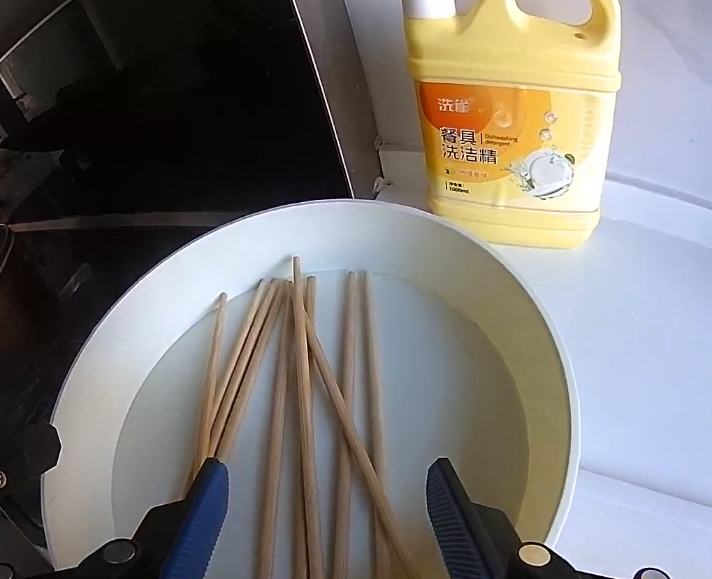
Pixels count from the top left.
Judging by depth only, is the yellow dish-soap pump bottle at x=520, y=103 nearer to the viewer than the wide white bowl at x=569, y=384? No
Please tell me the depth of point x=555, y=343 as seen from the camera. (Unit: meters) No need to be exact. 0.18 meters
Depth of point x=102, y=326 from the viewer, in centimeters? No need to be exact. 25 centimeters
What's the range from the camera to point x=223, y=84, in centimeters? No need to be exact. 31 centimeters
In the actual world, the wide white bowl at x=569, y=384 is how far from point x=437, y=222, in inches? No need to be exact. 5 inches
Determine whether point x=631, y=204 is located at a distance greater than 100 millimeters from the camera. Yes
